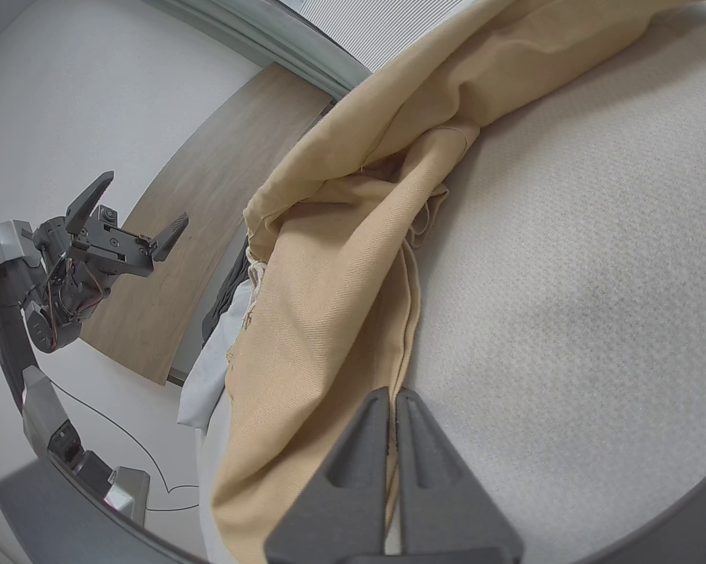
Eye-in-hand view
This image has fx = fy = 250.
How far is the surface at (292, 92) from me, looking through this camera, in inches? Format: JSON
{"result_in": 41.6}
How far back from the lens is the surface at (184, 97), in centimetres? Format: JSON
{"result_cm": 87.3}
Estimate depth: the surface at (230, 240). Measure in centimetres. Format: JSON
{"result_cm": 90.5}
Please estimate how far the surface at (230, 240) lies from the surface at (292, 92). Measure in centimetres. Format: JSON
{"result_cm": 81.7}
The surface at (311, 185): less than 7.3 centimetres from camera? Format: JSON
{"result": false}
